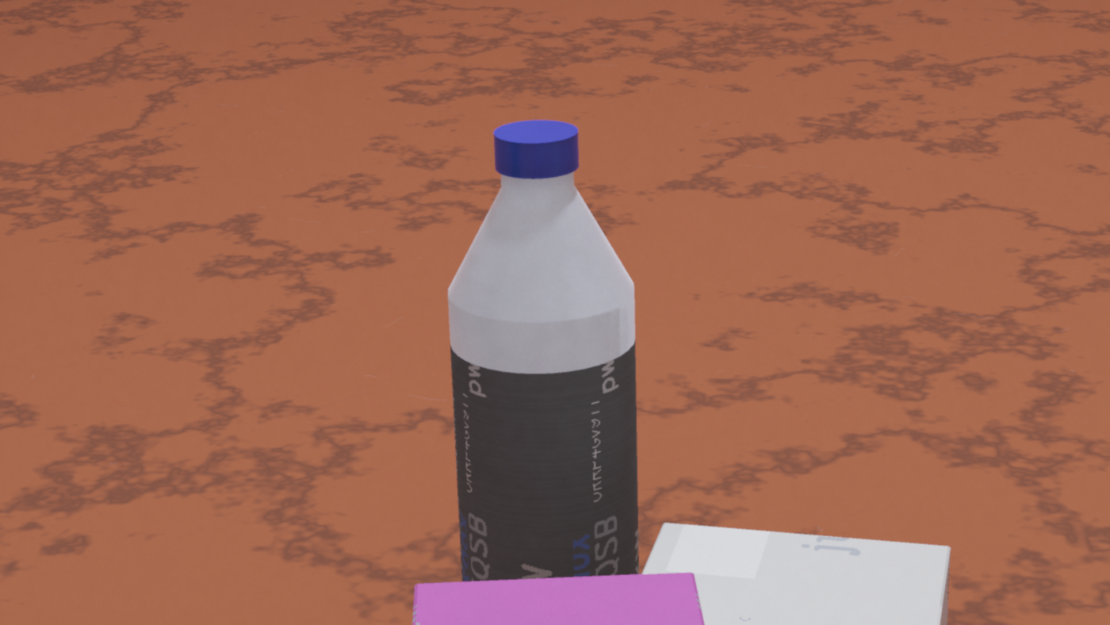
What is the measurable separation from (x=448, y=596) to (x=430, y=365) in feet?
1.879

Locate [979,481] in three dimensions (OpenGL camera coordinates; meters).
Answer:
(0.186, -0.074, -0.905)

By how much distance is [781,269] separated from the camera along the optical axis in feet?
3.838

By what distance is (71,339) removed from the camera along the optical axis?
1.099 meters

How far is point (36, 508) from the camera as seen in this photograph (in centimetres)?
90.7

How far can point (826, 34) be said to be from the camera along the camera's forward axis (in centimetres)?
170.3

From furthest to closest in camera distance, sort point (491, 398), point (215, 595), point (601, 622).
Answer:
point (215, 595), point (491, 398), point (601, 622)

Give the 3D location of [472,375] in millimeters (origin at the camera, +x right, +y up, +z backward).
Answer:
(-29, -23, -741)

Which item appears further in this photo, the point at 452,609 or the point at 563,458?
the point at 563,458

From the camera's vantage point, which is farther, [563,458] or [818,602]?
[563,458]

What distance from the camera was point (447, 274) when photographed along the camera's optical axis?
1177mm

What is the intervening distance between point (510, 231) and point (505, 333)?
36 millimetres

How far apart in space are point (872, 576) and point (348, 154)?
0.789 meters

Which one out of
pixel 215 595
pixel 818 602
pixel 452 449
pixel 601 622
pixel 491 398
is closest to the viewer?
pixel 601 622

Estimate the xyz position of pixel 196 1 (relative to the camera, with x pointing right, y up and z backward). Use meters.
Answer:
(-0.329, 0.285, -1.898)

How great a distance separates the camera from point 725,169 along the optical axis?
135.5 cm

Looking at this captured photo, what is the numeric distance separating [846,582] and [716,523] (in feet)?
0.623

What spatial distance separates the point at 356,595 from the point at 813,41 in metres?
0.964

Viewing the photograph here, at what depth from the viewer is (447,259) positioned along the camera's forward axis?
1.202 m

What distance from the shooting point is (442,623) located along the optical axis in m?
0.468

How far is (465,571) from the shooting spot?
782 millimetres

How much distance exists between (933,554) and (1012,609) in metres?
0.111
